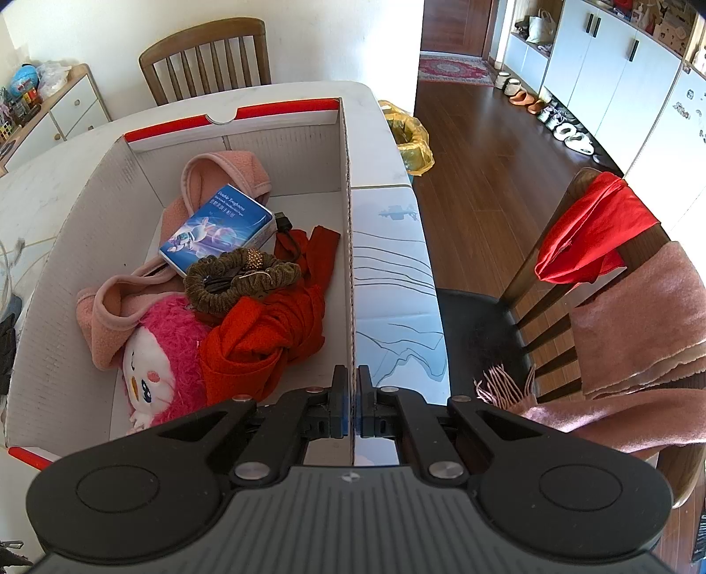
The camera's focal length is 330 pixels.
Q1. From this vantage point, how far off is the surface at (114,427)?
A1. 19.9 cm.

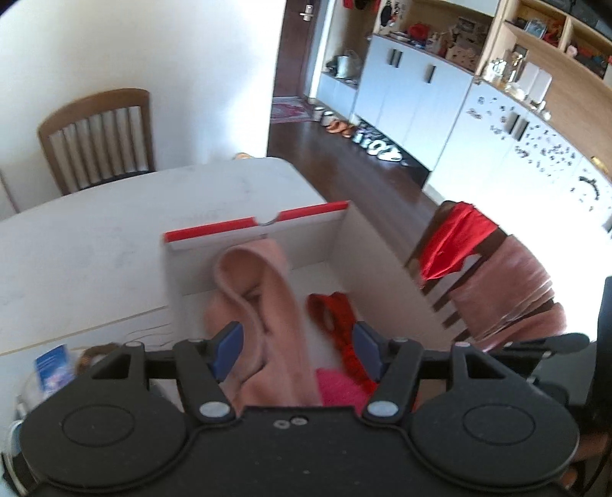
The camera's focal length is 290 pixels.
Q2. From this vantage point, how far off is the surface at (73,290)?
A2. 28.9 cm.

